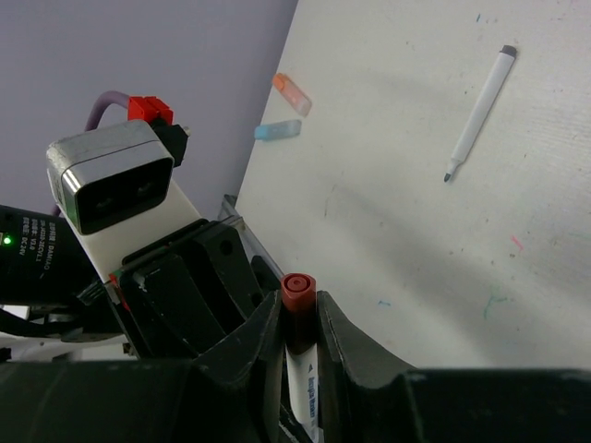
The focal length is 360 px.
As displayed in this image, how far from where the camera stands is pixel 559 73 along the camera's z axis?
0.250 metres

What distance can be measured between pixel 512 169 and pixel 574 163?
40 mm

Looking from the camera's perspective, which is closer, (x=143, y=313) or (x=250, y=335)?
(x=250, y=335)

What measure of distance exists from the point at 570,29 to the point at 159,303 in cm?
31.2

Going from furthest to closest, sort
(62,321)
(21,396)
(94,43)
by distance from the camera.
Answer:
(94,43)
(62,321)
(21,396)

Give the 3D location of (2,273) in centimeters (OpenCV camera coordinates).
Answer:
(-15.7, 2.4, 18.7)

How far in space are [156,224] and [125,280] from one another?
34 mm

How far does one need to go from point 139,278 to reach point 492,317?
24.7 centimetres

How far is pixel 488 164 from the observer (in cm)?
28.6

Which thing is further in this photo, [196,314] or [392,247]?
[392,247]

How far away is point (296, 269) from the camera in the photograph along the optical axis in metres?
0.496

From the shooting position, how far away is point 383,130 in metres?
0.386

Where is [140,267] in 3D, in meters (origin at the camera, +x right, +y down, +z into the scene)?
(-0.074, 0.018, 0.166)

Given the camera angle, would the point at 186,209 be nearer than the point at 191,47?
Yes

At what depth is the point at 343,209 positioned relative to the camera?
428 millimetres

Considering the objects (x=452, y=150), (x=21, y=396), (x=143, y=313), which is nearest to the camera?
(x=21, y=396)

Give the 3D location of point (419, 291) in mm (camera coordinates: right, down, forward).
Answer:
(106, 58, 328)

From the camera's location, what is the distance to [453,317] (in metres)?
0.298

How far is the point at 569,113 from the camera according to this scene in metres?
0.242

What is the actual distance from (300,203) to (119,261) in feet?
1.141

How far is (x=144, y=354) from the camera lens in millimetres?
178

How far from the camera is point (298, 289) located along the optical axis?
0.127 m

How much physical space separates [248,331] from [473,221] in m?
0.249
